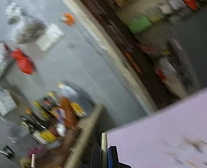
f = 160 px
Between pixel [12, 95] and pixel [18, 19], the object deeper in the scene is pixel [12, 95].
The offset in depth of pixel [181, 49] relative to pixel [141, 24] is -67.0 cm.
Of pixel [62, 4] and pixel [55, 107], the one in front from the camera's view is pixel [62, 4].
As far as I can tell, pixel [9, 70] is 104.9 cm from the camera.
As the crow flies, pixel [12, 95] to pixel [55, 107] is 36.2 cm.
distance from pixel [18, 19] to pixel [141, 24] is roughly 140.0 cm
